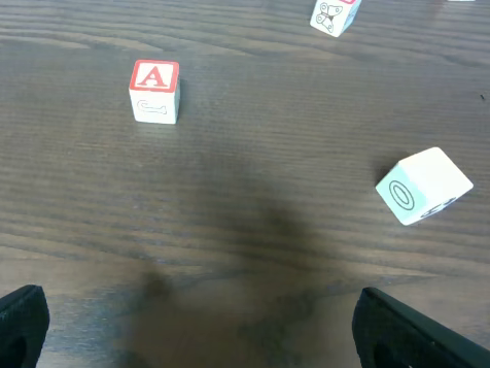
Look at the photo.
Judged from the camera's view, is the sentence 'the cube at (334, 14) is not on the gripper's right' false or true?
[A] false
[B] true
A
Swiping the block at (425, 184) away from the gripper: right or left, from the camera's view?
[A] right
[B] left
A
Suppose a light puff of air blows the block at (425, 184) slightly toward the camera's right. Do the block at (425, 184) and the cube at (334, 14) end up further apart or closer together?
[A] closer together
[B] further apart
B
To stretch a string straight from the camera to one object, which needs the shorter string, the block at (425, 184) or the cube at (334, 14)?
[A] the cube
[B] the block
B
